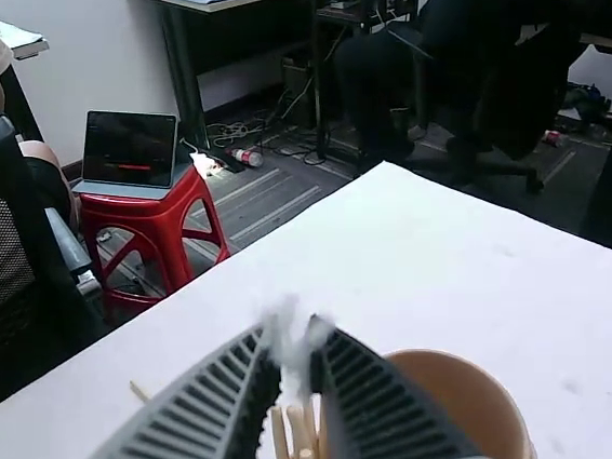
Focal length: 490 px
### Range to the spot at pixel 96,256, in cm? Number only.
146.8

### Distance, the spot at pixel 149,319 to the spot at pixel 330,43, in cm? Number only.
214.2

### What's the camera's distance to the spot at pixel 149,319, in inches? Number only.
19.6

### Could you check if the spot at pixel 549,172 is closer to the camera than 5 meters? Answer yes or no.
yes

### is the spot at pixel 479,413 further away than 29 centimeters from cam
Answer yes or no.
no

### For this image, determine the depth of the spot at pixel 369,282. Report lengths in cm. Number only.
52.5

